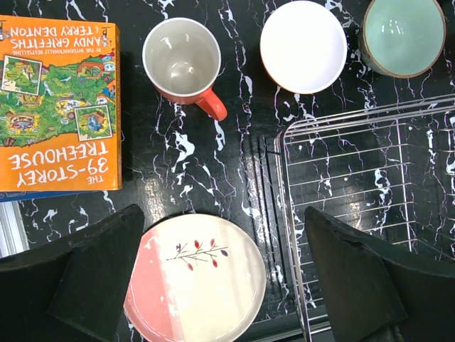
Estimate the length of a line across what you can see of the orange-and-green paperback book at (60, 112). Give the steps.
Actual span ≈ 19.6 cm
Endpoints: (60, 20), (60, 190)
Span in pixels = 190 - 20 = 170 px
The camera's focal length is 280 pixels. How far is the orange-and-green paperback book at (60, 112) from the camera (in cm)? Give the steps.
Depth = focal length * actual span / span in pixels = 280 * 19.6 / 170 = 32.3 cm
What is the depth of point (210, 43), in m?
0.303
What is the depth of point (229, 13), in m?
0.395
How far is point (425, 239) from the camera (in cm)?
46.2
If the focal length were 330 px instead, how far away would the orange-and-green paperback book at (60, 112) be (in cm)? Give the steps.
Depth = focal length * actual span / span in pixels = 330 * 19.6 / 170 = 38.0 cm
